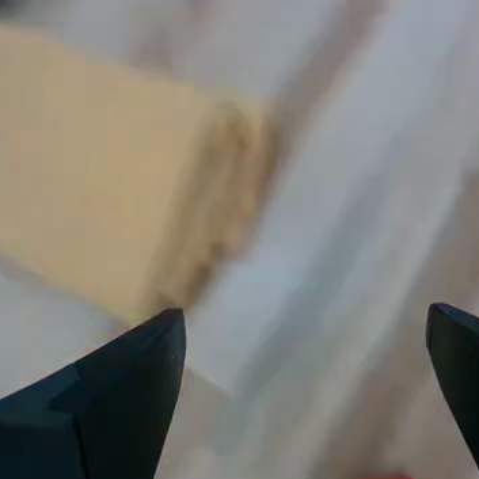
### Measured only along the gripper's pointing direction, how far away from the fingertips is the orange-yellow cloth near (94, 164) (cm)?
13.8 cm.

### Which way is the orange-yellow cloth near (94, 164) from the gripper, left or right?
Left.

